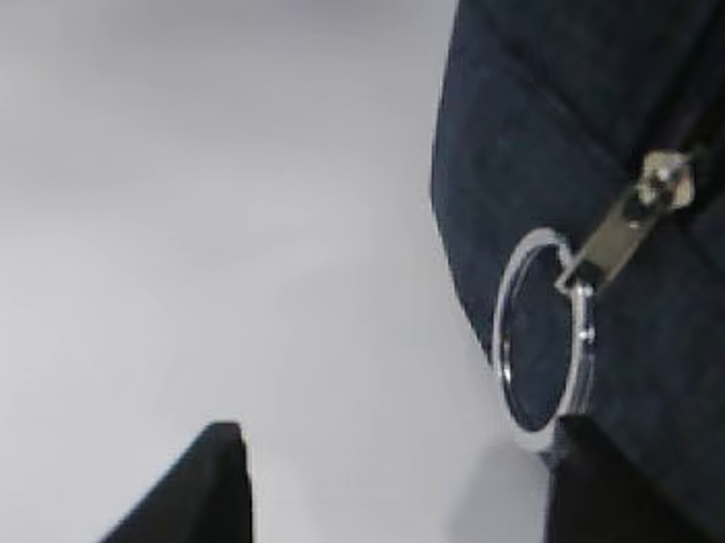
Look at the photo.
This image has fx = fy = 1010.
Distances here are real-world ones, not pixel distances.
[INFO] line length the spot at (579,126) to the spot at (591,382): 4.3 centimeters
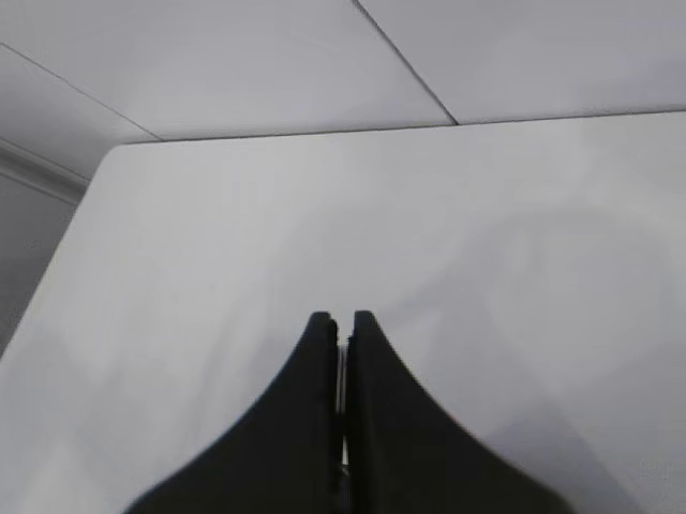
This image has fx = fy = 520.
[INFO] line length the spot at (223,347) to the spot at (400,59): 25.4 centimeters
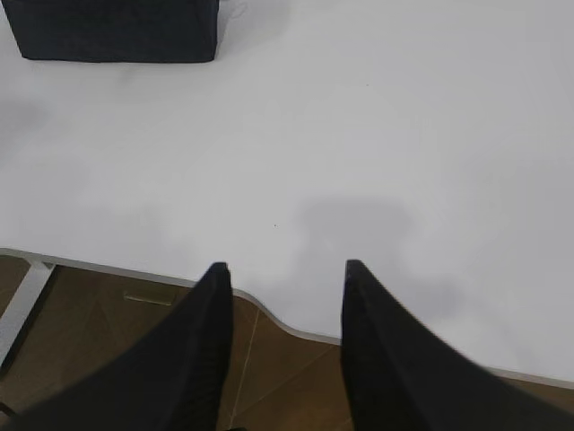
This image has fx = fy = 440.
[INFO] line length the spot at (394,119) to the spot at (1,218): 40.5 centimeters
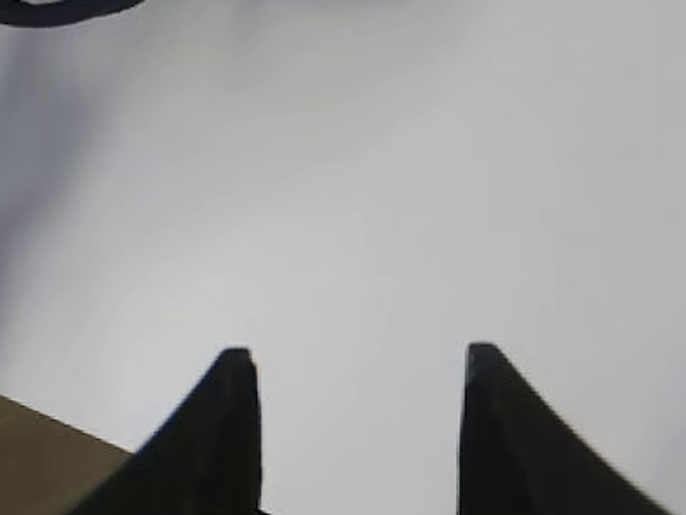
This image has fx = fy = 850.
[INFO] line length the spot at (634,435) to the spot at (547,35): 19.9 centimeters
